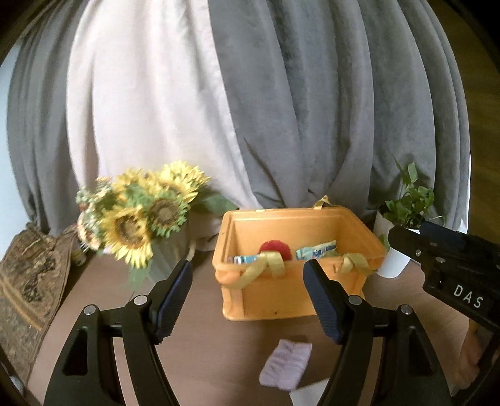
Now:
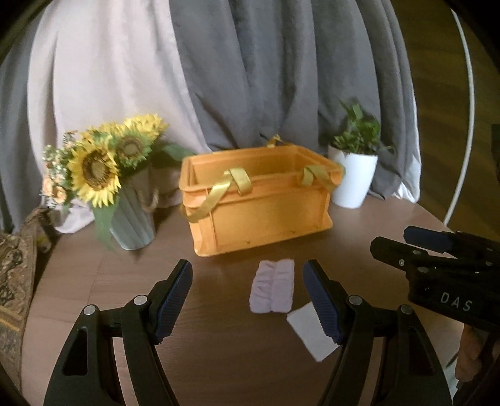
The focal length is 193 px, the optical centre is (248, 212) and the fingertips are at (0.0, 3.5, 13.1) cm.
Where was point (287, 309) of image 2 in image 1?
[292, 388]
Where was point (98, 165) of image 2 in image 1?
[130, 226]
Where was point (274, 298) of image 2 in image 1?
[282, 378]
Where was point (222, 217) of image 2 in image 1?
[252, 290]
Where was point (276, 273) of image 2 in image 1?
[291, 358]
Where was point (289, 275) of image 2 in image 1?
[303, 363]
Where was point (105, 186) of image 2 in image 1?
[138, 247]
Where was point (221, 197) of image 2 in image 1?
[253, 280]
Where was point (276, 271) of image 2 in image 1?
[291, 355]
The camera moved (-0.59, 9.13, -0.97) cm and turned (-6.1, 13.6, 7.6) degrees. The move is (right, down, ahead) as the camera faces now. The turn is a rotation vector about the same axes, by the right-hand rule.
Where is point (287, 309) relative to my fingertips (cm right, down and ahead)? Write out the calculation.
Same point in image 1: (292, 388)
Lens distortion: too large to triangulate
Depth by eye ≈ 21.9 cm
Right of the camera ≈ 5.0 cm
Down from the camera ≈ 12.4 cm
From the fingertips = (right, down, depth) - fingertips = (5.0, 12.4, 21.9) - (0.0, 3.5, 13.1) = (5.0, 8.9, 8.8) cm
Between the fingers? no
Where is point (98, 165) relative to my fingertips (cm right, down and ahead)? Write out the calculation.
Same point in image 1: (130, 226)
Lens distortion: too large to triangulate
Depth by eye ≈ 20.7 cm
Right of the camera ≈ -21.4 cm
Down from the camera ≈ -6.8 cm
From the fingertips = (right, down, depth) - fingertips = (-21.4, -6.8, 20.7) - (0.0, 3.5, 13.1) = (-21.4, -10.3, 7.6) cm
Between the fingers? no
